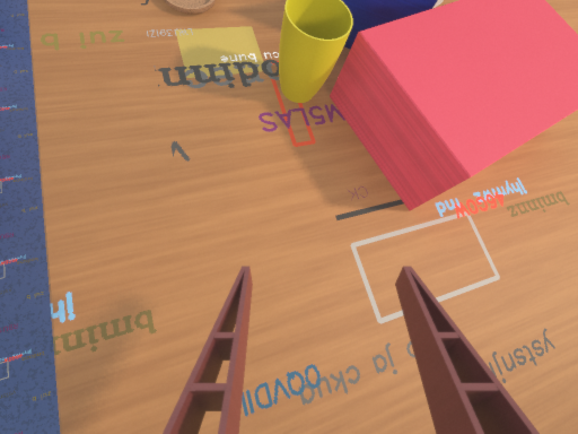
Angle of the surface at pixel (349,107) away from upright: 0°
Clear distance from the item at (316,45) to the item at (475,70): 0.6 cm
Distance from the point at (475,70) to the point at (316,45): 12.6 cm
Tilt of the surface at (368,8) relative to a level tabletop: 90°
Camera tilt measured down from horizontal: 69°
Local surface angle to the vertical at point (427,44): 90°
